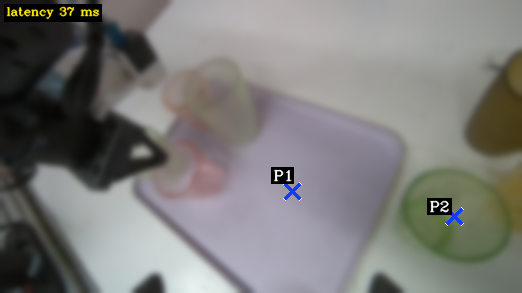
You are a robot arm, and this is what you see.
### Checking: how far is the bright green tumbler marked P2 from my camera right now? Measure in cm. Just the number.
23.2

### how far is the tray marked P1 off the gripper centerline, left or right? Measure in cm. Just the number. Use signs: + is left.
-3.9

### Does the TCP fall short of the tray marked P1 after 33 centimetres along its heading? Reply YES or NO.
NO.

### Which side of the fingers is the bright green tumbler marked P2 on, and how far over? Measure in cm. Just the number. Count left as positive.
-21.0

